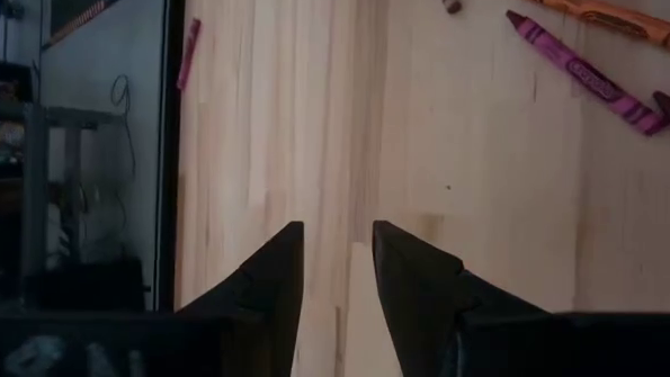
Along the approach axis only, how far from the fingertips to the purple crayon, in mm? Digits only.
62

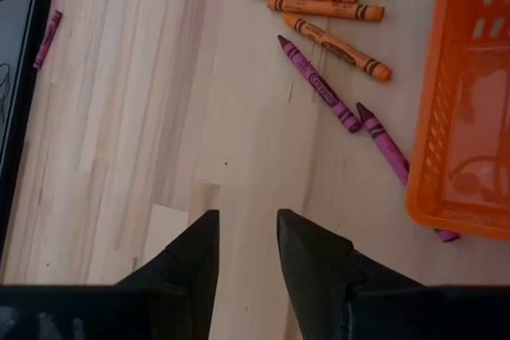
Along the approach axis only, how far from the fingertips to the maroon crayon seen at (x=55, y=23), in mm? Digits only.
344

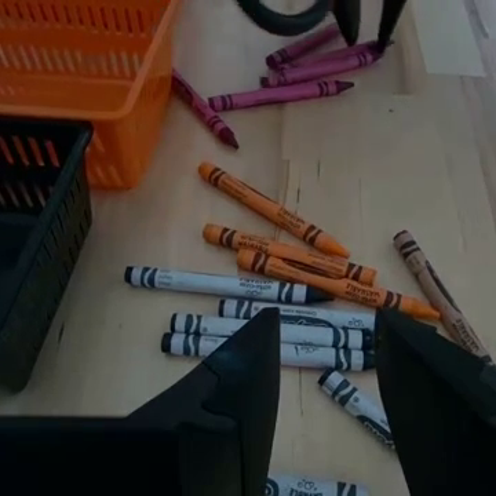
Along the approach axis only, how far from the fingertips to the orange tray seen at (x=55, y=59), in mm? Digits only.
204

